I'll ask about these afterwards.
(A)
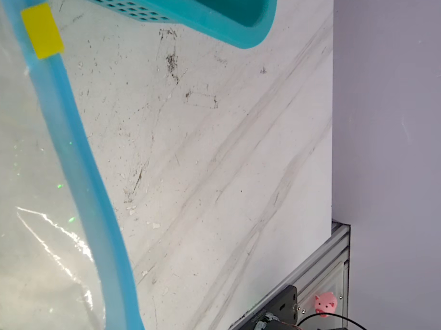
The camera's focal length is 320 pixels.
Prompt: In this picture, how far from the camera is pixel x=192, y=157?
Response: around 35.8 centimeters

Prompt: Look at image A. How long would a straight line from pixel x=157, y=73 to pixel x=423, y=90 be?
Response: around 46.1 centimeters

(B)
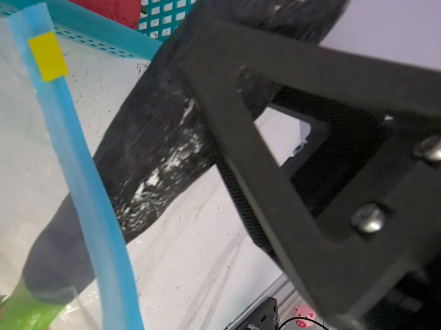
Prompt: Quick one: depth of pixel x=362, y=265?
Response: around 9.0 centimeters

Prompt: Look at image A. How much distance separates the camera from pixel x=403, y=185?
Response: around 66.3 centimeters

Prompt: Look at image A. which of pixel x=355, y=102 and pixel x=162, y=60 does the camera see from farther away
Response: pixel x=355, y=102

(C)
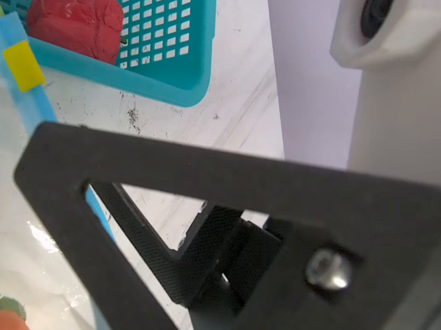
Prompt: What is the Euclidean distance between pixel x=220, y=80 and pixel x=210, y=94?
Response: around 3.2 centimeters

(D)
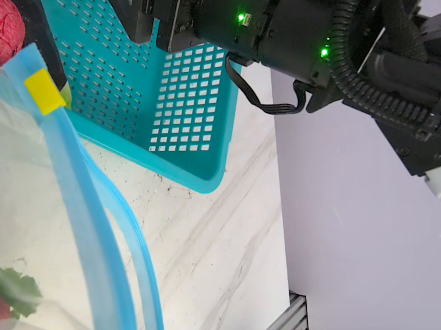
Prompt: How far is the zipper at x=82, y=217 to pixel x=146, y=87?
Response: around 34.4 centimeters

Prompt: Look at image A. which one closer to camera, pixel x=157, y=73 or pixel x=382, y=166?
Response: pixel x=157, y=73

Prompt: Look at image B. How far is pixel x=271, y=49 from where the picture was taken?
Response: around 9.6 centimeters

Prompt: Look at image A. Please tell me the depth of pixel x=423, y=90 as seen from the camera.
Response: around 60.6 centimeters

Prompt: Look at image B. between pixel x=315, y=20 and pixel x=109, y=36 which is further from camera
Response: pixel x=109, y=36

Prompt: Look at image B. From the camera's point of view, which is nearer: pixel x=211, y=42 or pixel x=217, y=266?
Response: pixel x=211, y=42

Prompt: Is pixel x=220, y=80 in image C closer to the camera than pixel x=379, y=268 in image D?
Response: yes

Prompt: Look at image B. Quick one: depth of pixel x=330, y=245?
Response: around 9.1 centimeters

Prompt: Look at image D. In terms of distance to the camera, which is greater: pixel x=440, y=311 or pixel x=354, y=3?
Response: pixel x=440, y=311

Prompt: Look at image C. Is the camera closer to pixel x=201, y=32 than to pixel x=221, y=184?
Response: no

